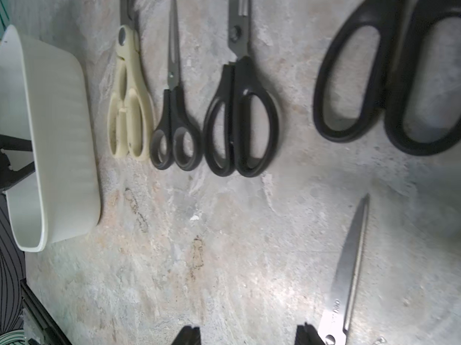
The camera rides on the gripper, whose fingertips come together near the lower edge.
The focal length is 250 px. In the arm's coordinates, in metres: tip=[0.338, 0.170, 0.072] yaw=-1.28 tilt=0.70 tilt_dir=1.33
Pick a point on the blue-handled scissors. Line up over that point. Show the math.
Blue-handled scissors: pixel (334, 323)
Spot straight below the gripper: (314, 271)
Error right in the image ≈ 0.013 m
Error up in the image ≈ -0.026 m
Image right, in the arm's axes = (cos(yaw), sin(yaw)) = (cos(-1.28), sin(-1.28)) = (0.287, -0.958)
Image up, in the arm's axes = (-sin(yaw), cos(yaw)) = (0.958, 0.287)
Move = error right × image right + error up × image up = 0.013 × (0.287, -0.958) + (-0.026) × (0.958, 0.287) = (-0.021, -0.020) m
Target = tip + move = (0.338, 0.170) + (-0.021, -0.020) = (0.317, 0.150) m
Length of the move = √((-0.021)² + (-0.020)²) = 0.029 m
Lined up already (within 0.02 m)? 0.029 ≥ 0.02, so no
